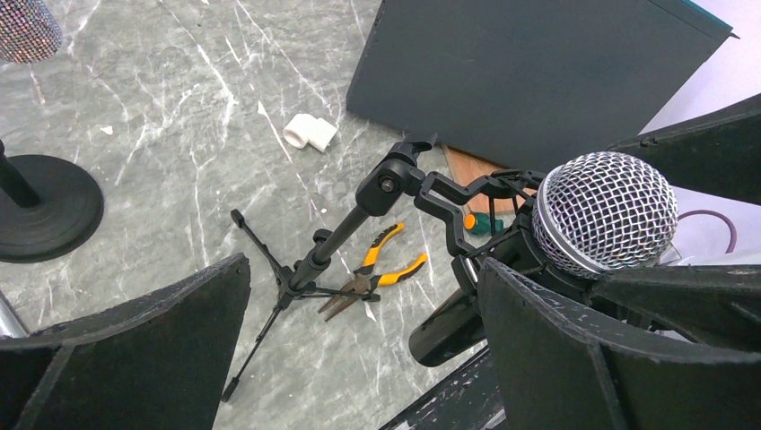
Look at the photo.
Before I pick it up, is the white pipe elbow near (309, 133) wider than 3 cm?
yes
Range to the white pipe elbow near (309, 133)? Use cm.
Maybe 50.2 cm.
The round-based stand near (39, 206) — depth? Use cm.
Depth: 36.2 cm.
